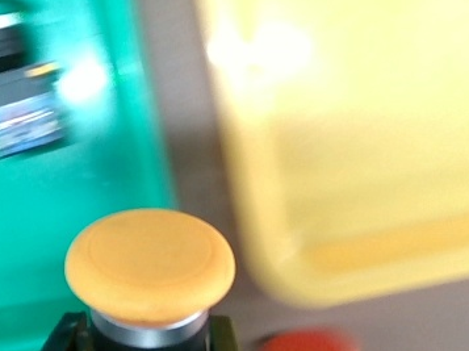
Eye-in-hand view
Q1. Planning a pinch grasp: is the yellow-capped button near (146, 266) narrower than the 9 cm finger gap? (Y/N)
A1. Y

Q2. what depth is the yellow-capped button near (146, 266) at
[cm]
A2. 12.4

